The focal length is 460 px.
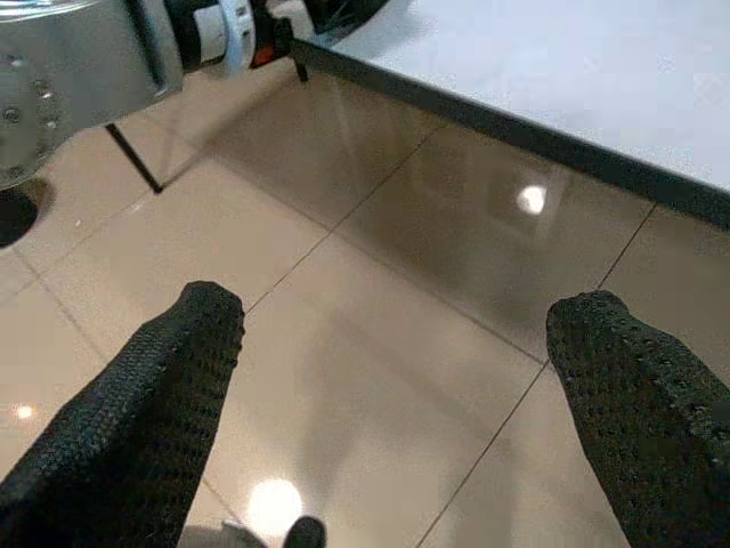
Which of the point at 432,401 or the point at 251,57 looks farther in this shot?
the point at 432,401

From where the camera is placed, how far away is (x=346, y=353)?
0.890 m

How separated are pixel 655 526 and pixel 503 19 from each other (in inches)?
9.01

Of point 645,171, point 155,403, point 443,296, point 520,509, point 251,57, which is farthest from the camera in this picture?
point 443,296

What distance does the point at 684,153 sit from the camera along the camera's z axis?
0.535ft

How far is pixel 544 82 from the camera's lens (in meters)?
0.197

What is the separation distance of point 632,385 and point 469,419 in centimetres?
76.7

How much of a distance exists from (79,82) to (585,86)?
203 millimetres

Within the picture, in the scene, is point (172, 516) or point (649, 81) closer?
point (172, 516)

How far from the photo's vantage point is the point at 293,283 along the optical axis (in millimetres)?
1001

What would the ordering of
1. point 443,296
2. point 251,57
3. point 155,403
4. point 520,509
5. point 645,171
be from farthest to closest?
1. point 443,296
2. point 520,509
3. point 251,57
4. point 645,171
5. point 155,403

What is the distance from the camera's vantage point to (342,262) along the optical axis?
1.004 m

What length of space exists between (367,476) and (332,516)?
0.083 metres

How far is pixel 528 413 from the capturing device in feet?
2.527

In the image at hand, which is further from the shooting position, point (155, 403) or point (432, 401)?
point (432, 401)

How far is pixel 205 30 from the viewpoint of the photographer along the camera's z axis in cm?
21.1

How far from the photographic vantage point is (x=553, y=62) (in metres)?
0.204

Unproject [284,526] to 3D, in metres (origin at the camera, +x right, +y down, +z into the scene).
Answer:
(-0.127, 0.431, 0.749)

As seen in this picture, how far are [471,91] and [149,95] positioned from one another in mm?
142

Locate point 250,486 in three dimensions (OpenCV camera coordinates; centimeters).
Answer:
(-19.4, 38.6, 79.5)

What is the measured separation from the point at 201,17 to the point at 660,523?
9.26 inches

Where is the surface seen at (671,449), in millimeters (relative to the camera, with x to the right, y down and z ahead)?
(43, 25, 63)

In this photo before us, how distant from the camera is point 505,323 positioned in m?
0.862
